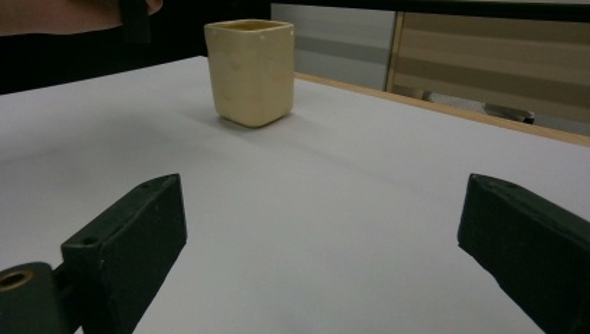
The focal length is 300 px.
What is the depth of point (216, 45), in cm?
32.5
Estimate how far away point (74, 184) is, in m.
0.27
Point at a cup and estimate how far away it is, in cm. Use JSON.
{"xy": [251, 45], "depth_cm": 30.6}
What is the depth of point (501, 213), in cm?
7.8
